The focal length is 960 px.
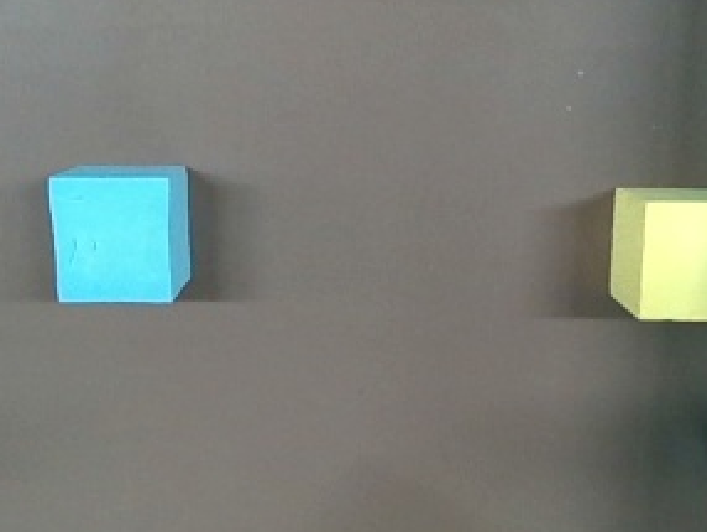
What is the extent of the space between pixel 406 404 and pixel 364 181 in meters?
0.13

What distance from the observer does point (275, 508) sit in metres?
0.56

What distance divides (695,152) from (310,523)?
30.3cm

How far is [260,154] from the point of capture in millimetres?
520

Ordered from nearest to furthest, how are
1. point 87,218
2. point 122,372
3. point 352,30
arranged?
point 87,218, point 352,30, point 122,372

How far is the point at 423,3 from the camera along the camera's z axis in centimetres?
50.4

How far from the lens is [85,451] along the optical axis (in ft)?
1.82

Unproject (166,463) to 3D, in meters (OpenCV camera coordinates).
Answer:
(-0.109, 0.116, 0.556)

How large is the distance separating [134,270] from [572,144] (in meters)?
0.24

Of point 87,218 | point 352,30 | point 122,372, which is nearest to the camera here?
point 87,218

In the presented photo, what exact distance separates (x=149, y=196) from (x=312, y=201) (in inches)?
3.84

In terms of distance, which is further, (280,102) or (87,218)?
(280,102)

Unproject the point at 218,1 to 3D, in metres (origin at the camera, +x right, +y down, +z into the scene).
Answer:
(-0.071, -0.139, 0.504)

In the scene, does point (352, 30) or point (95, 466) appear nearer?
point (352, 30)

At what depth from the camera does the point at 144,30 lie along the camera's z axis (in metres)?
0.51

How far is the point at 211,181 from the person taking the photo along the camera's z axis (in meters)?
0.52

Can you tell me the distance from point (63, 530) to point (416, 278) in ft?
0.85

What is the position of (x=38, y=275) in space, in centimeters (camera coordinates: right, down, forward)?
(-17.7, 0.6, 53.4)

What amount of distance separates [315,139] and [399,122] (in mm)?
46

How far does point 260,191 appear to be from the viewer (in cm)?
52.4

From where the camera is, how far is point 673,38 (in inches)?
19.99

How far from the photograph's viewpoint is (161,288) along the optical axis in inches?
18.70

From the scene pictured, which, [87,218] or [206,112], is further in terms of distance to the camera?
[206,112]
